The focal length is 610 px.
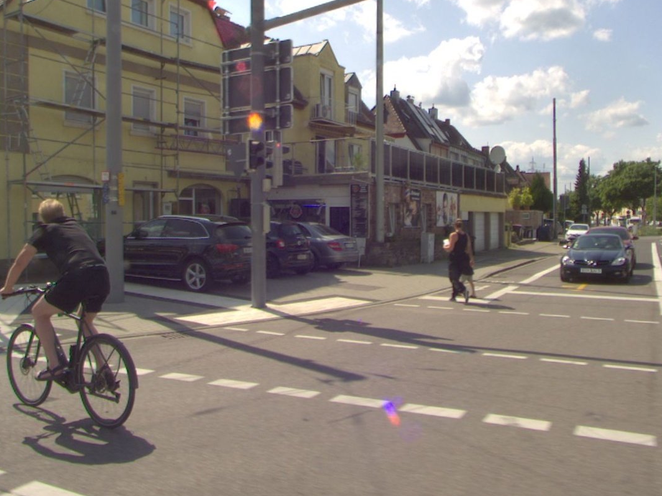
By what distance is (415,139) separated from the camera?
45.2 meters

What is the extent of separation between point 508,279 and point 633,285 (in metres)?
3.42

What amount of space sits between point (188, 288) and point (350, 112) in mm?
16349

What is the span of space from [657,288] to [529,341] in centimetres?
912

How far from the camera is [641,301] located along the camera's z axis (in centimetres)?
1325

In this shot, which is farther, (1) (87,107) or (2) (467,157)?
(2) (467,157)

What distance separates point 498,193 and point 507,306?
82.1 feet

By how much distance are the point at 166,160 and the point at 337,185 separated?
596 cm

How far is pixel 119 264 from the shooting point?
4.72 m

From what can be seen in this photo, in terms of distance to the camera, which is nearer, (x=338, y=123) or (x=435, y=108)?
(x=338, y=123)

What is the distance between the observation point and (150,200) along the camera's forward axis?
1959 centimetres

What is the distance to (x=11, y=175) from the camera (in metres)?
15.4

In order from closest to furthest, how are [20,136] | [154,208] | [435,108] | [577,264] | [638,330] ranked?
[638,330] < [20,136] < [577,264] < [154,208] < [435,108]

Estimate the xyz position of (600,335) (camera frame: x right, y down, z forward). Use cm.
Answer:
(396, 123, 915)

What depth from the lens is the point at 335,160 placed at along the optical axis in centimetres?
2874

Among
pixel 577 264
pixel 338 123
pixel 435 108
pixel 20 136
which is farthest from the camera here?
pixel 435 108

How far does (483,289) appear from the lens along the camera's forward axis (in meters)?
15.5

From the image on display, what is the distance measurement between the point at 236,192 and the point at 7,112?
9112mm

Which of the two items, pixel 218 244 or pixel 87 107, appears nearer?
pixel 218 244

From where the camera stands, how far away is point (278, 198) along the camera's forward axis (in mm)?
23044

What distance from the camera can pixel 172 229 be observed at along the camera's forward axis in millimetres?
14513

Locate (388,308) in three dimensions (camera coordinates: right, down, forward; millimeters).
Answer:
(1130, 1144, 12163)

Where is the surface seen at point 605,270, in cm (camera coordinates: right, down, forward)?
(729, 58, 1651)
